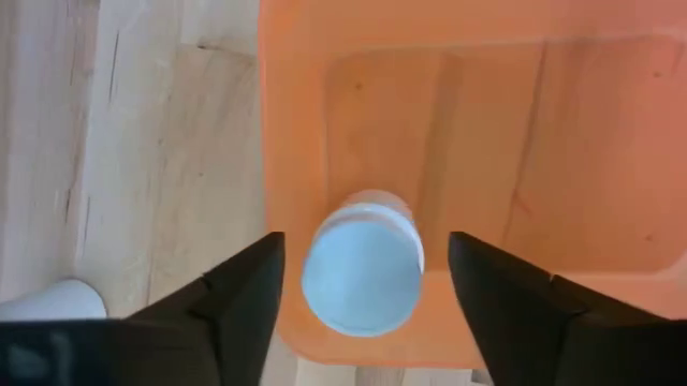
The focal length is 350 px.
z offset the basket near (537, 140) from the white pill bottle near (360, 272): 2.3 inches
z offset the surface at (101, 147) from the surface at (535, 281): 4.4 inches
d(the white pill bottle near (360, 272), the surface at (214, 87)): 5.0 inches
measured depth of the surface at (39, 293): 7.1 inches
direct distance the surface at (334, 343)–the basket near (537, 140): 5.5 inches
estimated depth of the surface at (578, 250): 6.4 inches
measured distance the surface at (578, 250) to the surface at (101, 147): 9.7 inches
sensor-to-surface at (334, 343) distance: 7.1 inches
